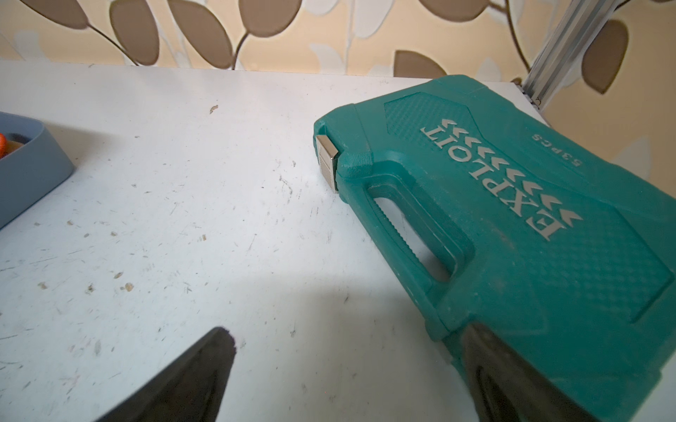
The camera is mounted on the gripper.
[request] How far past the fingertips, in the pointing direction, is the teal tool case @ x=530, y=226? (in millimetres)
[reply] Around 64 millimetres
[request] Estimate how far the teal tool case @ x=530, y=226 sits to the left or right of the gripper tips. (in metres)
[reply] Right 0.114 metres
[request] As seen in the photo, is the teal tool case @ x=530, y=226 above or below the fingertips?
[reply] Above
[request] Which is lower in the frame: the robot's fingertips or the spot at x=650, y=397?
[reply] The spot at x=650, y=397
